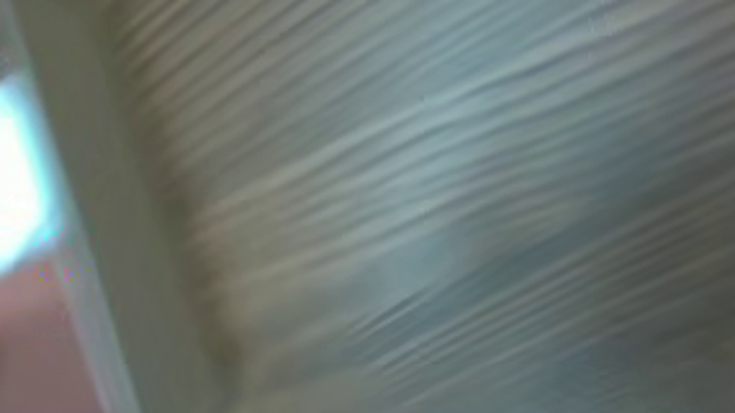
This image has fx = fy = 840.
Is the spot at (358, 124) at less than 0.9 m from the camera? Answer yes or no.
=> Yes.
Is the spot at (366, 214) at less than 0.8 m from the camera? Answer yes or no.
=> Yes.
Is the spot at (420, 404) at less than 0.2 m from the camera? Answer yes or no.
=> No.
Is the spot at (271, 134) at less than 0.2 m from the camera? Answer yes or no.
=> No.
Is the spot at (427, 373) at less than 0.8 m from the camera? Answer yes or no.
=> Yes.
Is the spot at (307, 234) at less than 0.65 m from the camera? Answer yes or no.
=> Yes.
